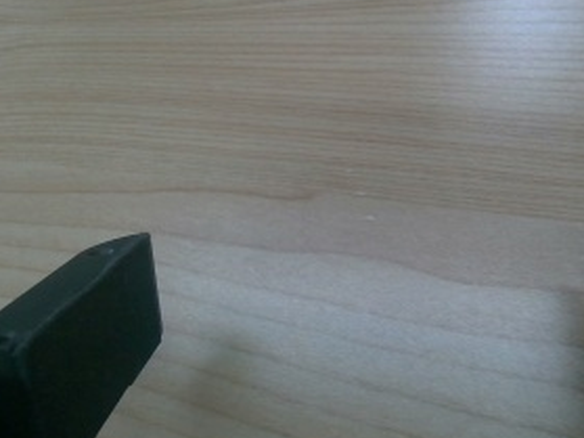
Input: What's the depth to the spot at <292, 95>?
Output: 143 millimetres
Input: Which object, the spot at <114, 47> or the spot at <557, 128>, has more distance to the camera?
Output: the spot at <114, 47>
Input: I need the actual distance from the spot at <557, 128> to the spot at <118, 177>, not the on-screen one.
Output: 127 millimetres
Input: Which one is closer to the lens, the spot at <130, 365> or the spot at <513, 9>, in this image?
Output: the spot at <130, 365>
Input: Could you check if the spot at <118, 177> is closer to the camera than 93 millimetres? Answer yes or no.
Output: no
Input: What distance is the spot at <82, 80> from the camera at?
Output: 167 millimetres
Input: How far apart, point to point, are the spot at <513, 9> and the spot at <292, 95>?
Output: 78 millimetres
